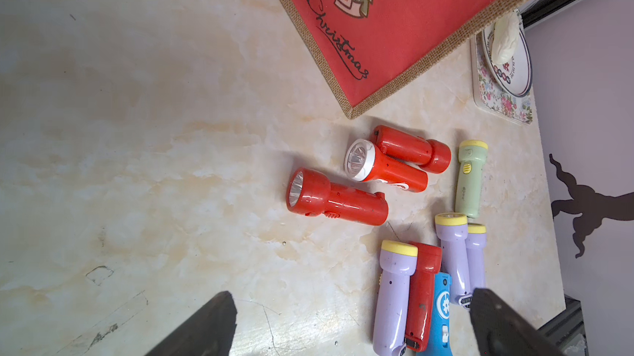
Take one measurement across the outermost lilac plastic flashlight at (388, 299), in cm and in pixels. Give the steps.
Physical size ≈ 3.6 cm
Opposite edges: (377, 298), (408, 302)
Size in the image = √((408 − 377)² + (302 − 298)²) = 31 px
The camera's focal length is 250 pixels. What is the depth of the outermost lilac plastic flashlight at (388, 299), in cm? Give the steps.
Depth = focal length × physical size / size in the image = 250 × 3.6 / 31 = 29.0 cm
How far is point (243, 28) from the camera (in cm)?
27.1
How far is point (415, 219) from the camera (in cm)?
37.7
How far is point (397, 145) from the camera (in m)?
0.33
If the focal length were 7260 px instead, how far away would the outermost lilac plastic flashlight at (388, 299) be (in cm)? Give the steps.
Depth = focal length × physical size / size in the image = 7260 × 3.6 / 31 = 843.1 cm
